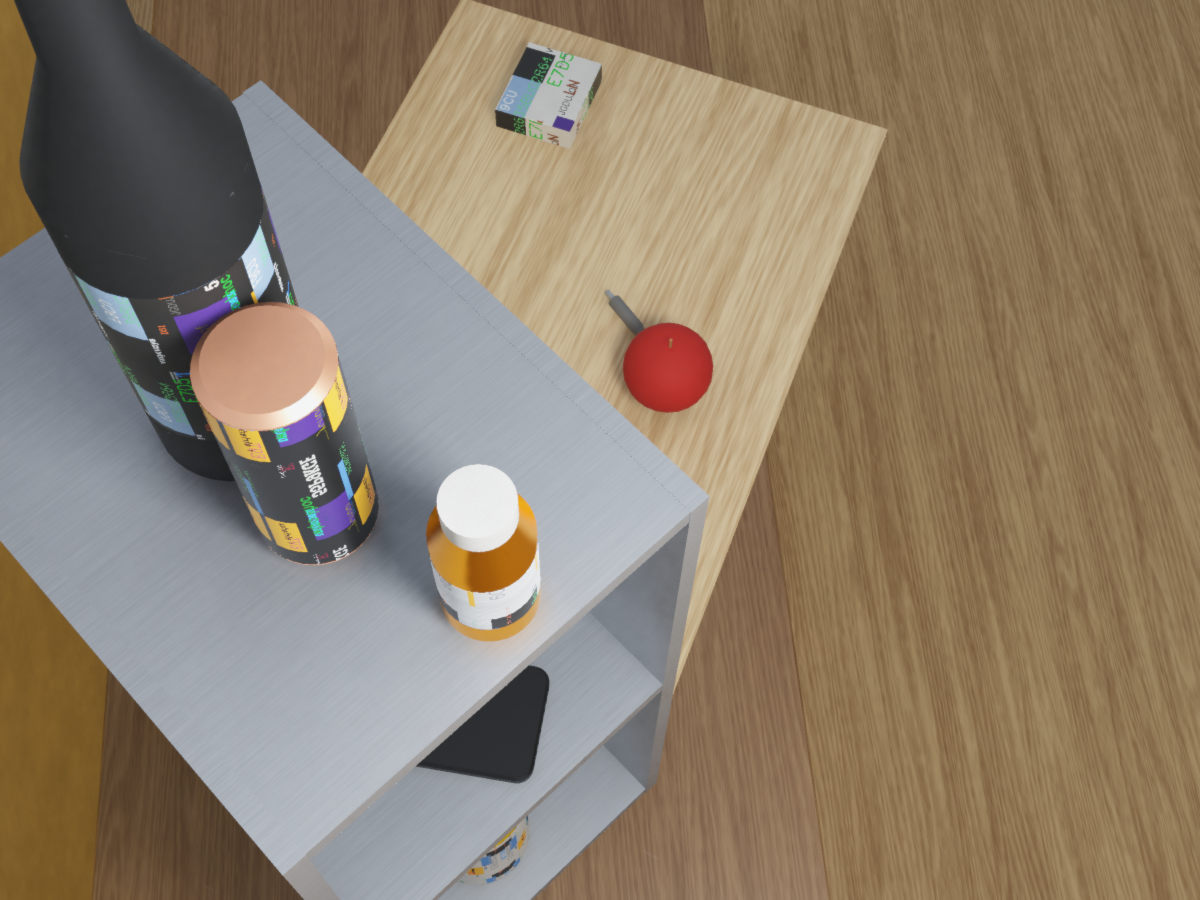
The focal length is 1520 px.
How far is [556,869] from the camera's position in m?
1.078

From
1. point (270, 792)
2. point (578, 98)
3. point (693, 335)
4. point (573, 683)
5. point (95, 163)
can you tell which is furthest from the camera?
point (578, 98)

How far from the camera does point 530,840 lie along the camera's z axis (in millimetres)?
1086

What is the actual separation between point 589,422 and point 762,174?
0.737m

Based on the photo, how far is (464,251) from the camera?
1325mm

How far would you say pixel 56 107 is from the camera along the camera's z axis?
474mm

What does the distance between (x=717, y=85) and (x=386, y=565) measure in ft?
2.874

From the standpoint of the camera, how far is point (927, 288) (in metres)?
2.061

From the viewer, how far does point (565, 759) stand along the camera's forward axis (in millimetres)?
864

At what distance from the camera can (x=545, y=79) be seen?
4.524 ft

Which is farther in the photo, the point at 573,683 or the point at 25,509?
the point at 573,683

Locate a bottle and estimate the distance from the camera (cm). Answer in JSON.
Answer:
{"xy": [484, 554], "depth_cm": 56.9}

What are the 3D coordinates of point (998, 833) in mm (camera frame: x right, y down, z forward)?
(455, 438, 1732)

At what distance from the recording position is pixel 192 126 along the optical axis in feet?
1.628

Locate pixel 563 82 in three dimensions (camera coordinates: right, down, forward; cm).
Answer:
(-3.3, -33.4, 137.8)

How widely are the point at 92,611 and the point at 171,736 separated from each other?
6.7 cm

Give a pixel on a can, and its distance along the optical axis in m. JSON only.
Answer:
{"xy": [287, 430], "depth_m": 0.540}

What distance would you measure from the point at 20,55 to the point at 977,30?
1395 mm

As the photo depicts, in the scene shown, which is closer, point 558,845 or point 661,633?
point 661,633
